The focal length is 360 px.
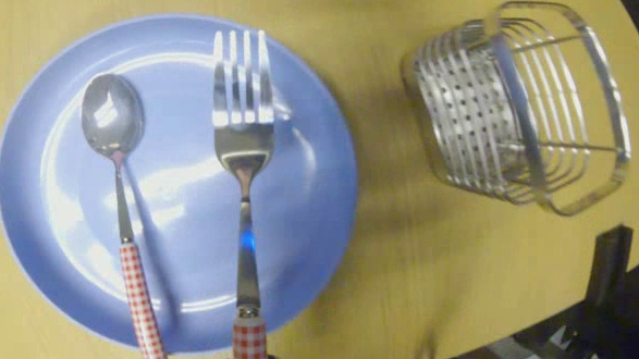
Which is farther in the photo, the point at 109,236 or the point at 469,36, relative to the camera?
the point at 109,236

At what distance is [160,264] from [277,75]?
134 mm

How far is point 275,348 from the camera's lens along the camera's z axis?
200 mm

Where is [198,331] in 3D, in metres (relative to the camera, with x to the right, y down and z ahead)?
(-0.064, 0.094, 0.169)

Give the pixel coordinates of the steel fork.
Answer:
(246,148)

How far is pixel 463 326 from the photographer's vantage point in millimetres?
225

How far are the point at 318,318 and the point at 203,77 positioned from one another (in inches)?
6.91

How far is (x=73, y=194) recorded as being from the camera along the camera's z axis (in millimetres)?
168

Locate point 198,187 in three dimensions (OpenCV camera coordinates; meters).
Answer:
(-0.064, 0.004, 0.183)

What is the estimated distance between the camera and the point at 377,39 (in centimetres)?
20.8

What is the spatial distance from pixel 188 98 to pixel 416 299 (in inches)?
7.77

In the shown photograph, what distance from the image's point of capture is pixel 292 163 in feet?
0.624

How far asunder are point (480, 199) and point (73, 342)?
0.983 ft

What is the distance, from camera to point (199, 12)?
0.187 meters

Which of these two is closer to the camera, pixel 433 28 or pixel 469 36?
pixel 469 36

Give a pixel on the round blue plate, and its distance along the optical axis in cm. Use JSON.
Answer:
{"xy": [304, 245], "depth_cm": 18.9}

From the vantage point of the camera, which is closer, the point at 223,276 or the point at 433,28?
the point at 223,276

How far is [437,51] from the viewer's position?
16.3 centimetres

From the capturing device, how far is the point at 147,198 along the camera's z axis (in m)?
0.178
